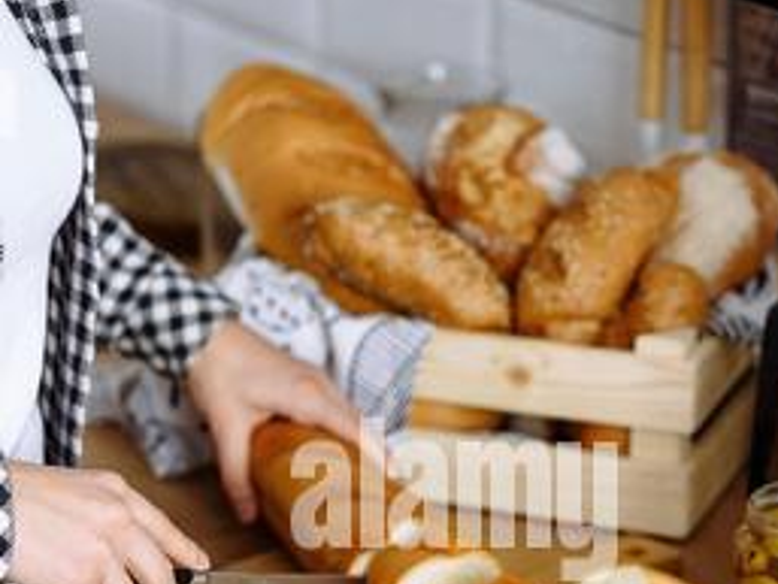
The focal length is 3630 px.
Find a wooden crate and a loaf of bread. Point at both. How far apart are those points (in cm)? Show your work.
Wooden crate: pixel (613, 391), depth ≈ 273.3 cm
Loaf of bread: pixel (295, 155), depth ≈ 295.3 cm
Offset across the image ≈ 32.0 cm
Depth offset = 295.3 - 273.3 = 22.0 cm
Total distance = √(offset across the image² + depth offset²) = √(32.0² + 22.0²) = 38.8 cm
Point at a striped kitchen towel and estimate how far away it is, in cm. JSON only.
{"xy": [289, 328], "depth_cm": 282.4}
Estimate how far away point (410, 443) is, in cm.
278.2
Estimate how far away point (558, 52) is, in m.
3.189
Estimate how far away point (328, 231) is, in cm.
282.7
